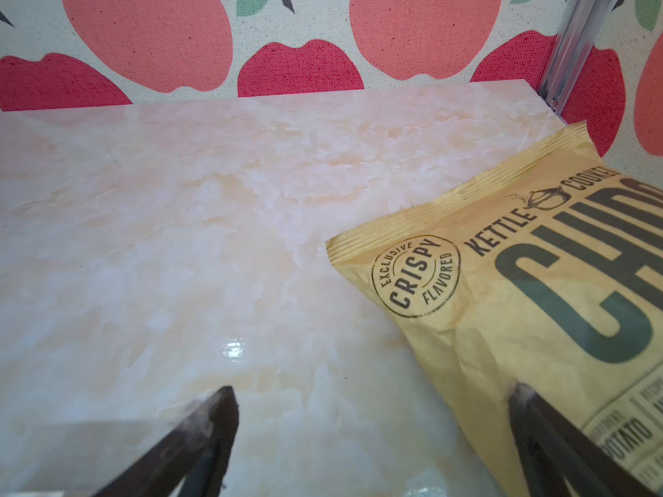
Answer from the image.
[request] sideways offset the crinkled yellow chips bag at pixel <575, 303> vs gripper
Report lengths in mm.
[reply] right: 77
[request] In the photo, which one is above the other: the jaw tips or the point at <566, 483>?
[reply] the jaw tips
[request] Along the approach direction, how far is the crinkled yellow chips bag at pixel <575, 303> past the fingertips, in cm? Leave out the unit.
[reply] 2.3
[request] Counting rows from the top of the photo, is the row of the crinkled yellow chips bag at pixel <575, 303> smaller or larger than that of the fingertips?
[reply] smaller
